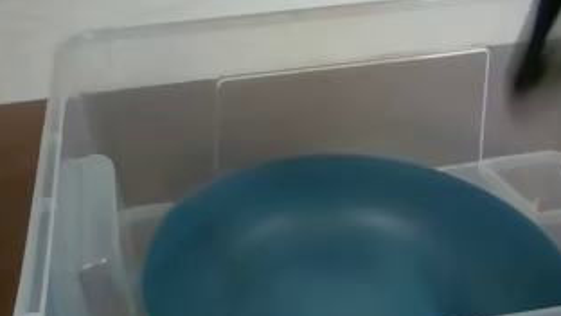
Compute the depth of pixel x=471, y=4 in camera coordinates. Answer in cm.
40.6

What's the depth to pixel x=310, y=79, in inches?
15.7

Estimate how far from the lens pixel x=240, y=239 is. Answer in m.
0.338

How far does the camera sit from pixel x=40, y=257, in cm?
17.6

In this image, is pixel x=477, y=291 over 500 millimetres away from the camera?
No.

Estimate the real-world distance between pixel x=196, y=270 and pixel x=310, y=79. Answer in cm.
15.7

